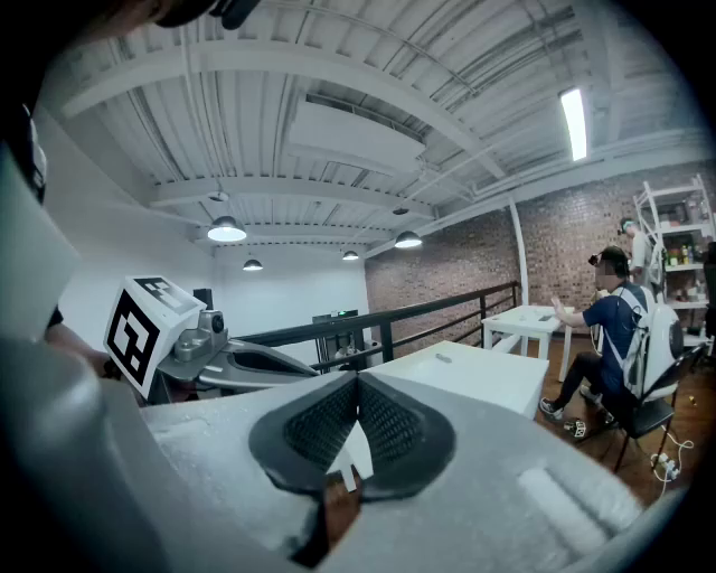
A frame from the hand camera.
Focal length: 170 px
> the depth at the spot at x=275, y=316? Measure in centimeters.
554.6 centimeters
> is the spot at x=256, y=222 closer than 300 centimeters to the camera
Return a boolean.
false
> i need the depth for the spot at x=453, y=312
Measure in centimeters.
379.6 centimeters
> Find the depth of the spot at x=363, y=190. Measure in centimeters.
298.4 centimeters
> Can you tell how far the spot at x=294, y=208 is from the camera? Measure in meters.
3.431 meters
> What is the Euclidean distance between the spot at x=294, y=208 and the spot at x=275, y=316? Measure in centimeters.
377.6 centimeters
